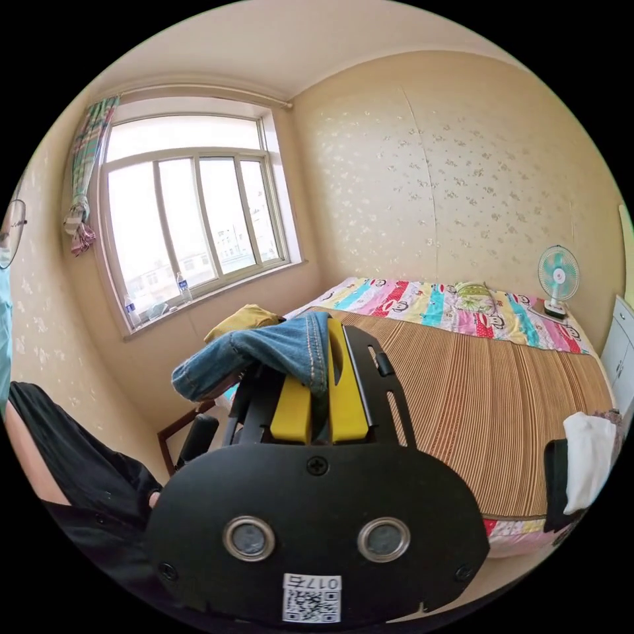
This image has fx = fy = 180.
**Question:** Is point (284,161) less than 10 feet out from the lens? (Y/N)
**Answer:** Y.

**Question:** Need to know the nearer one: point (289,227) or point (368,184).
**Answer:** Point (368,184).

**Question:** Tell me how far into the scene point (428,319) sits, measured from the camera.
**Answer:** 3.5 feet.

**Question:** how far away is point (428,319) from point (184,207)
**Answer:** 7.5 feet.

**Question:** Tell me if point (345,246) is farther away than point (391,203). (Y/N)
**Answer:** Y.

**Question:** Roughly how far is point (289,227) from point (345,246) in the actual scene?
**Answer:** 2.4 feet.

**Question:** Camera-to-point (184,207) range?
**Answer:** 4.2 feet.

